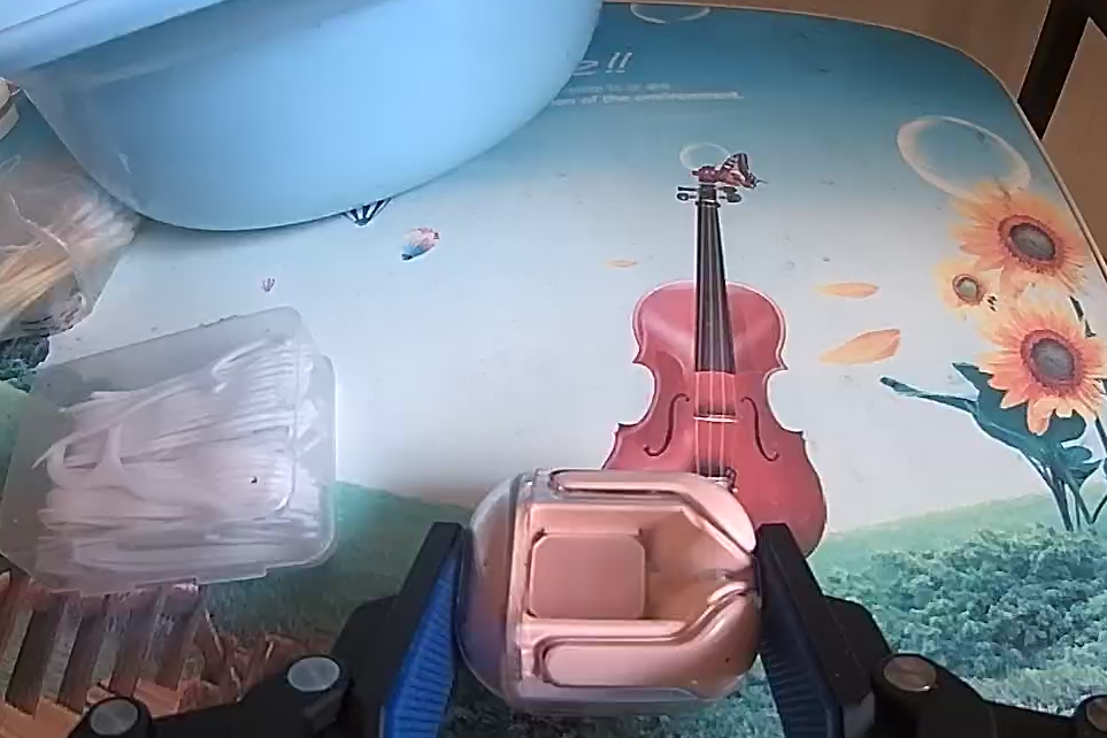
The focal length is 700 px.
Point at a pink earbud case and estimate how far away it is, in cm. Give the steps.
Location: (619, 599)
Edge pixels: (462, 592), (756, 592)
Size in the image = 756 - 462 = 294 px
Real size: about 4.5 cm
Distance = focal length * real size / size in the image = 700 * 4.5 / 294 = 10.7 cm
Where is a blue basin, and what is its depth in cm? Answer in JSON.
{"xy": [331, 24], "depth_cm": 13.4}
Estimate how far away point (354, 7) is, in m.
0.133
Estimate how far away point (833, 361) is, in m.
0.161
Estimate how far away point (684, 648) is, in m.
0.096
